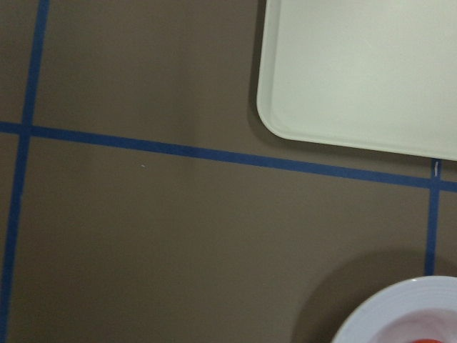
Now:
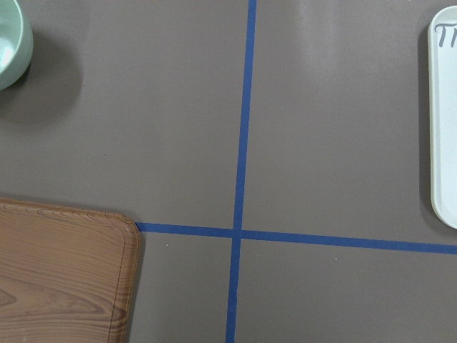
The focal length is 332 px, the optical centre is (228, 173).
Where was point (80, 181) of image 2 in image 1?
out of view
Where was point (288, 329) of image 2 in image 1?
[76, 243]
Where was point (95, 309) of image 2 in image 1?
out of view
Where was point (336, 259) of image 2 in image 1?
[143, 167]
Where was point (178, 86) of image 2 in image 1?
out of view
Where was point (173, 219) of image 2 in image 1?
out of view
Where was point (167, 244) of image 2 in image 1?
out of view
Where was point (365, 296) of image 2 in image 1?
[172, 210]
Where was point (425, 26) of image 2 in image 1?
out of view
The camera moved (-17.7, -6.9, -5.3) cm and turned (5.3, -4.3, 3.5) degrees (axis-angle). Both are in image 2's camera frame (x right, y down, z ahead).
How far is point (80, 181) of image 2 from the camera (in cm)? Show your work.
Match in image 1: out of view, so can't triangulate
Depth ≈ 39.2 cm
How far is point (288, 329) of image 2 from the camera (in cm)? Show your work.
Match in image 1: (76, 243)
Lens distortion: small
With the camera's turn undone = (76, 243) rotated by (-5.3, 4.3, -3.5) degrees = (107, 282)
Parallax in x = 107 − 288 = -181 px
Pixels from centre = 107 − 228 = -121 px
Depth = (focal length × move right − pixels from centre × move ahead) / parallax = (332 × (-17.7) − (-121) × (-5.3)) / (-181) = (-5876.4 − 641.3) / (-181) = -6517.7 / (-181) = 36.0 cm
